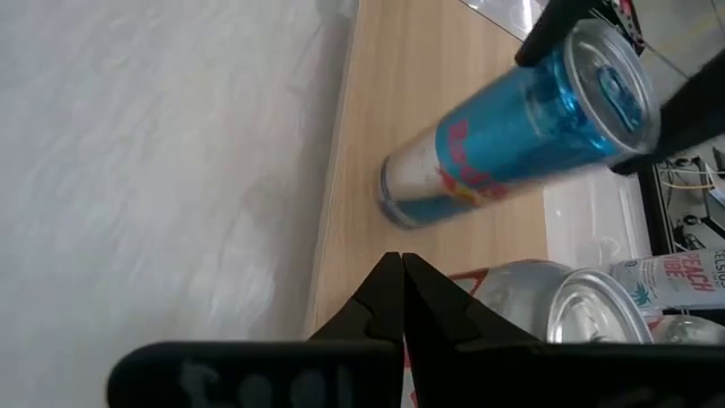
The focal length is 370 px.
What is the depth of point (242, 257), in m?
0.23
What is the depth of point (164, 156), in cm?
21.9
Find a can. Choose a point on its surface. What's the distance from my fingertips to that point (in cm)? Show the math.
Where the fingertips would meet: at (398, 269), depth ≈ 10.9 cm
Can: at (562, 117), depth ≈ 13.8 cm
Ahead = object depth - fingertip depth = 13.8 - 10.9 = 2.9 cm
Right of the fingertips ≈ 6.5 cm
Down from the fingertips ≈ -5.3 cm
Distance = √(ahead² + right² + down²) = √(2.9² + 6.5² + (-5.3)²) = 8.9 cm
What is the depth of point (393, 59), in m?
0.29
